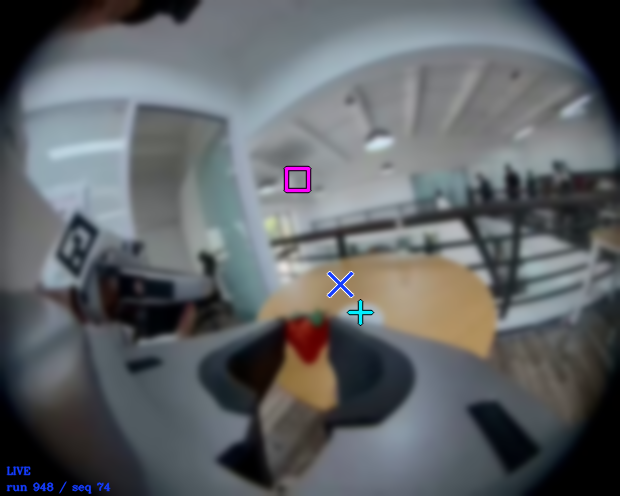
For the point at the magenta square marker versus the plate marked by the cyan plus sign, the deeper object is the point at the magenta square marker.
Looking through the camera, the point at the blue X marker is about 72 centimeters away.
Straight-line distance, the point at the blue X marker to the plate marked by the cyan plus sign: 27 centimeters.
